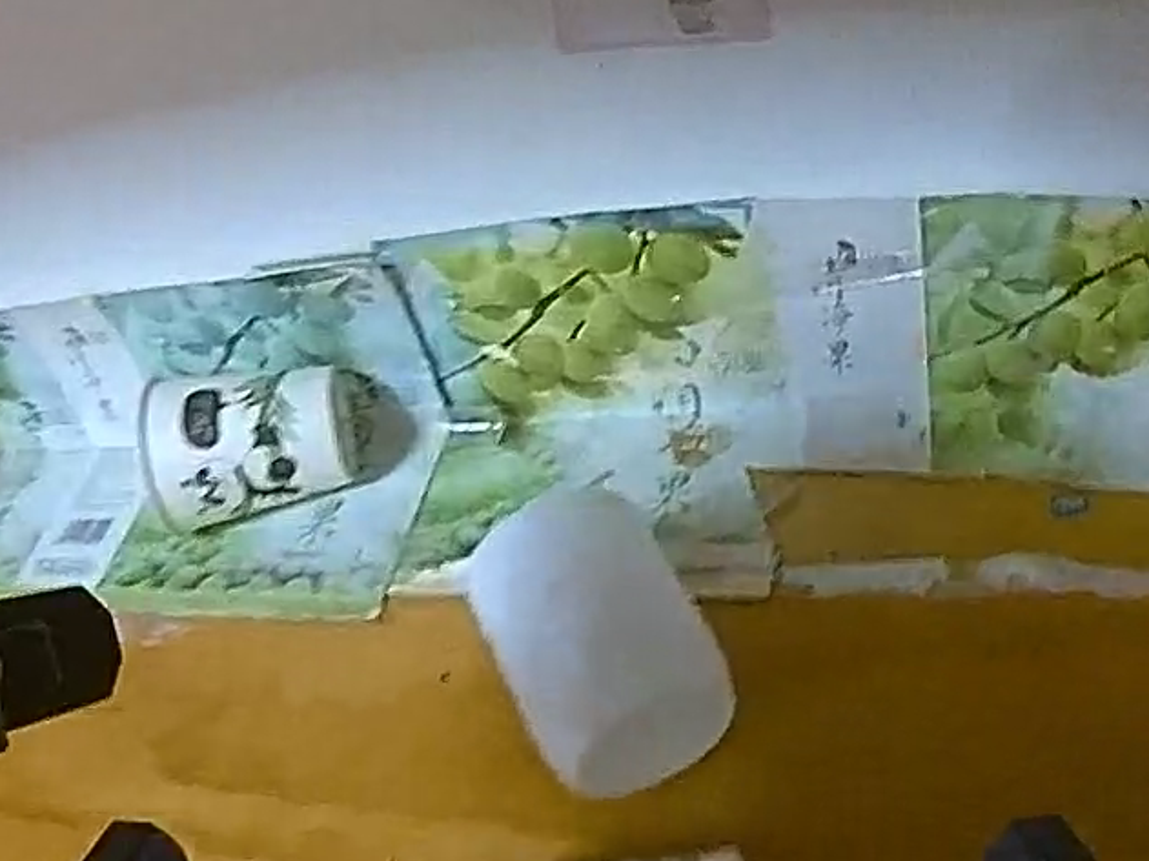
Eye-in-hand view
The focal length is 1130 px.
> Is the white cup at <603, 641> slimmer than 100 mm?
yep
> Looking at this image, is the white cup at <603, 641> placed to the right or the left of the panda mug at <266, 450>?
right
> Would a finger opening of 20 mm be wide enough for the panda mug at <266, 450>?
nope
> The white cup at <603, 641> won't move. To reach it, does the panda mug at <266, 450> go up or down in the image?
down
